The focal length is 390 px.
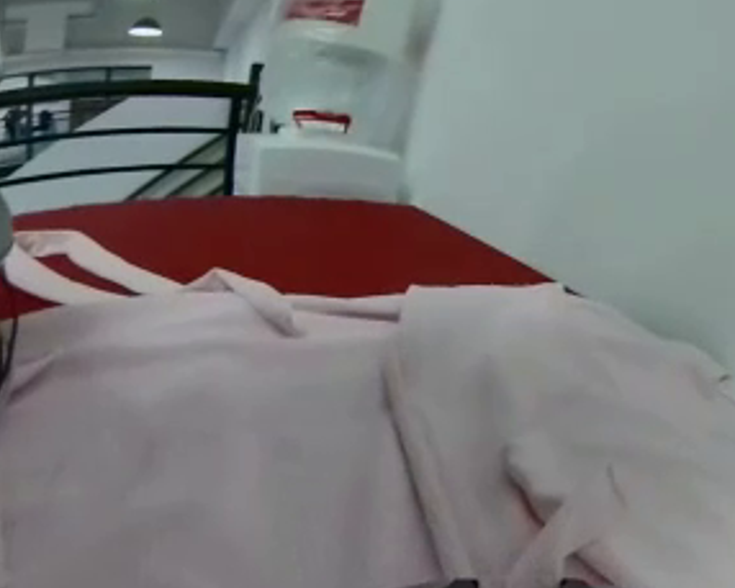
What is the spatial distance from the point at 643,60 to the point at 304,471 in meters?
0.522

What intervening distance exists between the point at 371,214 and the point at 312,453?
52.6 cm

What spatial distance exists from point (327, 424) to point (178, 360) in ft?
0.288

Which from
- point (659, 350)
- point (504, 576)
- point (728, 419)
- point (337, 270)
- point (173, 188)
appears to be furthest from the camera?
point (173, 188)

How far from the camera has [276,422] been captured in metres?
0.167

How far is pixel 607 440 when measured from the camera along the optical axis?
0.156 metres

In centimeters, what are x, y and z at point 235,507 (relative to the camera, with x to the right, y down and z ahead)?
(-4.9, 6.9, 12.5)

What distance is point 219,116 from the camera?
7.565 feet

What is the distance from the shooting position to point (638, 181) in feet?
1.212

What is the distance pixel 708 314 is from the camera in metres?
0.289

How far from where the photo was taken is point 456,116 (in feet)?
2.221

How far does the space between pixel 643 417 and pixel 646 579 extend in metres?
0.115

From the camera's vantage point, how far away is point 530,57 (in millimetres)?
522

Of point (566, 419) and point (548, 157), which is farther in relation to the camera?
point (548, 157)

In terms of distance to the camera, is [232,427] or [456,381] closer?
[232,427]

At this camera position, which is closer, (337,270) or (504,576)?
(504,576)

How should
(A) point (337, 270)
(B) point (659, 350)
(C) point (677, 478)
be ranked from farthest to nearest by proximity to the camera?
(A) point (337, 270) > (B) point (659, 350) > (C) point (677, 478)

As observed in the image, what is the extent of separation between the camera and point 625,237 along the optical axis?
38.2 centimetres

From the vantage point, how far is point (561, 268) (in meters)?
0.465

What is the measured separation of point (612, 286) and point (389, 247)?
0.268 m

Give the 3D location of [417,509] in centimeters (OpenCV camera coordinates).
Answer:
(1.4, 7.5, 12.4)

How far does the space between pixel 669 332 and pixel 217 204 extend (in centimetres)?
60.6

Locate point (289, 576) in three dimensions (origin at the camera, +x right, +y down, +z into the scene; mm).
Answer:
(-29, 81, 101)
